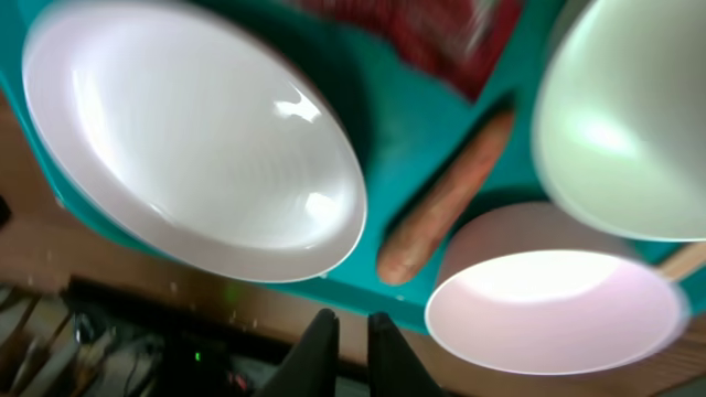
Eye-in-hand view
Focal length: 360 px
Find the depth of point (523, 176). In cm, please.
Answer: The camera is 18.7 centimeters from point (523, 176).
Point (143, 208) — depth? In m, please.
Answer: Maybe 0.246 meters.
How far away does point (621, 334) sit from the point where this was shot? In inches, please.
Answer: About 7.9 inches from the camera.
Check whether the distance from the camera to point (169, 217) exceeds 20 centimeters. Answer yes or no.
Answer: yes
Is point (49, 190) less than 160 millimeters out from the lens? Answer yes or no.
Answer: no
